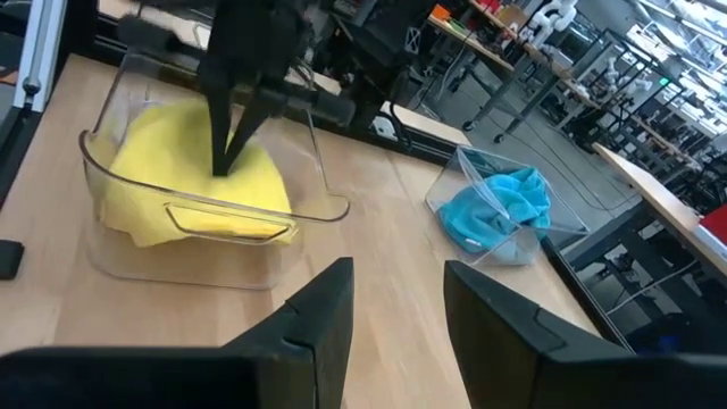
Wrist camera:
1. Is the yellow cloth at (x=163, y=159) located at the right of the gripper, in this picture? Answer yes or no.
no
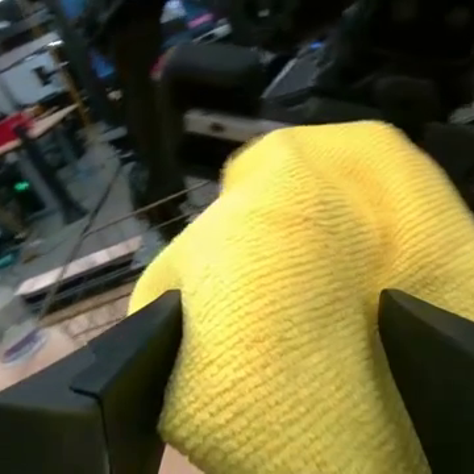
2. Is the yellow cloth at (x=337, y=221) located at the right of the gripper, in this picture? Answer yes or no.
yes
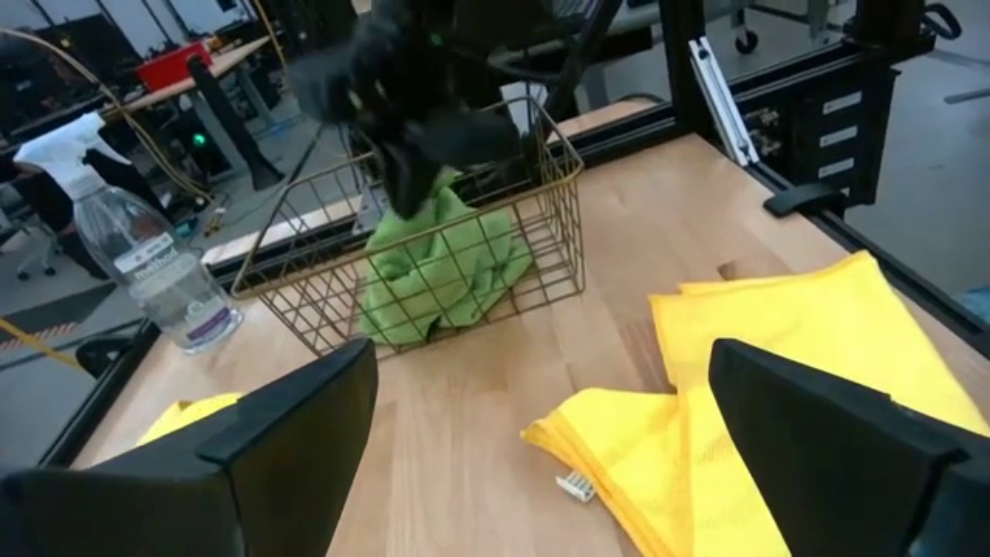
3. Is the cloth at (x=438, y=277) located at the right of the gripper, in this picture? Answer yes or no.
no
